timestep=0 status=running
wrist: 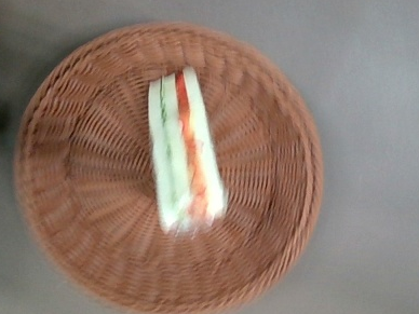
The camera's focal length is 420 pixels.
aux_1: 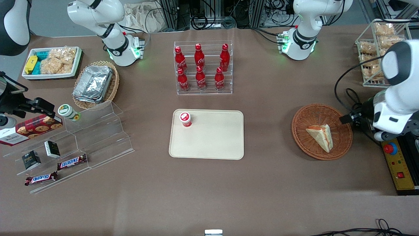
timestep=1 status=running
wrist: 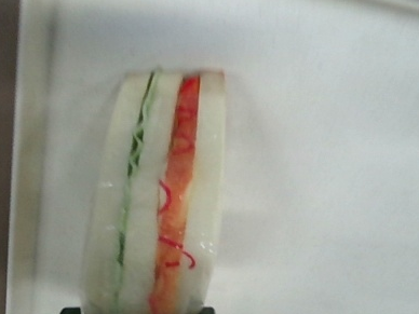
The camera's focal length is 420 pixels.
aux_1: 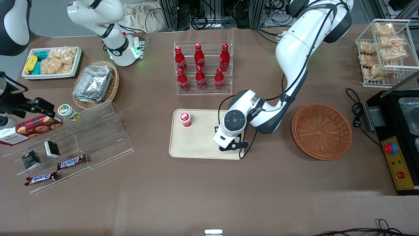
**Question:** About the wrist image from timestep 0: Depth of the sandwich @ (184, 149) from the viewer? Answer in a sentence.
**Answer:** The distance between the lens and the sandwich @ (184, 149) is 341 mm.

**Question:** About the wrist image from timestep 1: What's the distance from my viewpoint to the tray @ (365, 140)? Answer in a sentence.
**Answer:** In camera coordinates, the tray @ (365, 140) has a depth of 207 mm.

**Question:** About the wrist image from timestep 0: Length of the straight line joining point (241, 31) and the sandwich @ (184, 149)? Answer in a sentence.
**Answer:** From point (241, 31) to the sandwich @ (184, 149) it is 142 mm.

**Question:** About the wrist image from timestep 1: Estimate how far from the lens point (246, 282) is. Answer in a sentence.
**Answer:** The depth at point (246, 282) is 230 mm.

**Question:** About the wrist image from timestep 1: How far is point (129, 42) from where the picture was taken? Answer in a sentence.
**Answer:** Looking through the camera, point (129, 42) is about 188 mm away.

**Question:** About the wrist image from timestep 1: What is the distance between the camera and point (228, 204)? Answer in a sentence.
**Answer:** Point (228, 204) appears at a camera distance of 219 mm.

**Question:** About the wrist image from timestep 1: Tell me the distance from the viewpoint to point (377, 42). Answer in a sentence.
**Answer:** The camera sees point (377, 42) at a depth of 193 mm.

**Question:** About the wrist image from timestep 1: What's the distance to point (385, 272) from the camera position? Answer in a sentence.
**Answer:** The camera sees point (385, 272) at a depth of 230 mm.

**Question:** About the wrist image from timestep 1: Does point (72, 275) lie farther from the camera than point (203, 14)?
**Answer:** yes

